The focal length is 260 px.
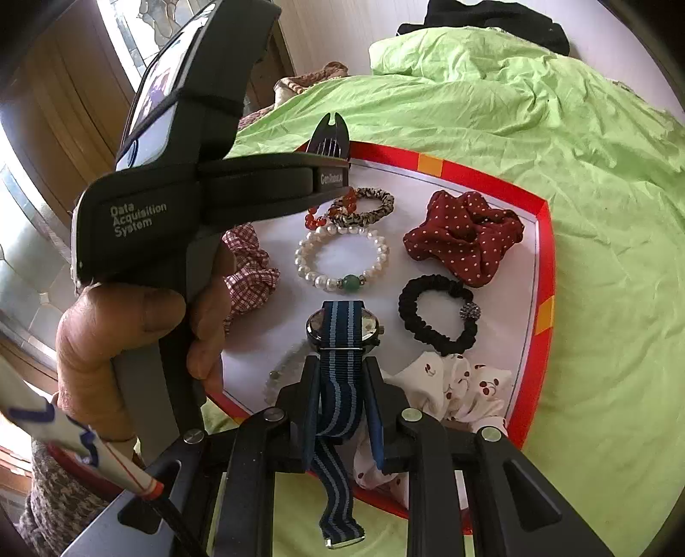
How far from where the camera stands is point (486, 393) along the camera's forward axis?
0.10 meters

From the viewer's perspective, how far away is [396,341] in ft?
0.52

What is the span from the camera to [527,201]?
0.19 meters

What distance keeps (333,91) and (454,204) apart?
403mm

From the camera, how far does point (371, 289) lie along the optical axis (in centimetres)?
18.1

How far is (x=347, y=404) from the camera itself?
10.7 cm

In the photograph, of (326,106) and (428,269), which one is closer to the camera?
(428,269)

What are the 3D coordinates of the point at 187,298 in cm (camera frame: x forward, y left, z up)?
(9.3, 6.1, -0.1)

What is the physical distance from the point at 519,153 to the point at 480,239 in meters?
0.24

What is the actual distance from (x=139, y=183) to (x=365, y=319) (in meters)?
0.11

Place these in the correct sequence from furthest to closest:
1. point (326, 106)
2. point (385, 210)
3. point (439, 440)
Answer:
point (326, 106) > point (385, 210) > point (439, 440)

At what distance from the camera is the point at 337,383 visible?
11.2 cm

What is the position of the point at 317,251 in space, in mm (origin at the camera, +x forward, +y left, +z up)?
(206, 16, 34)

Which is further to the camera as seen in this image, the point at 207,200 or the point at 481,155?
the point at 481,155

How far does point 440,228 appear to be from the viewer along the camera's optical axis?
0.17m

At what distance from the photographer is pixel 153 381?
0.08 meters

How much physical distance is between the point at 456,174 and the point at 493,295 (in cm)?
13.0
